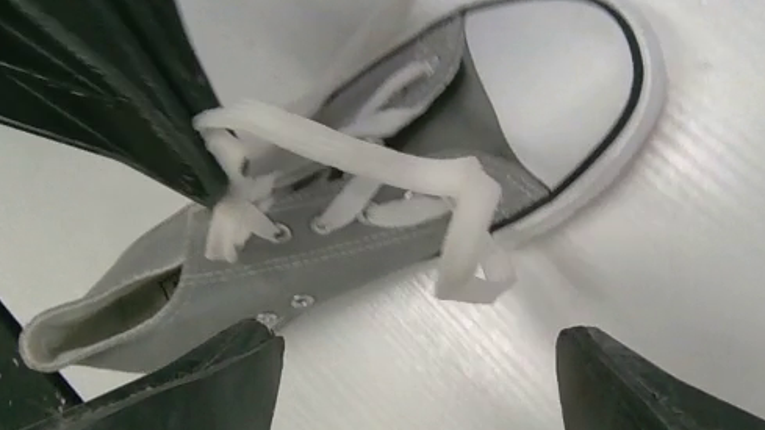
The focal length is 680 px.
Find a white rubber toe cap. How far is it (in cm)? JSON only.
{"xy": [549, 41], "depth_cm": 22.1}
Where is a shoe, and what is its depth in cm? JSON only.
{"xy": [424, 169], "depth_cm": 15.9}
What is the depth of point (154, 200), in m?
0.32
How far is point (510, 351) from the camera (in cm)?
27.0
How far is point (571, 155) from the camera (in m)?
0.22
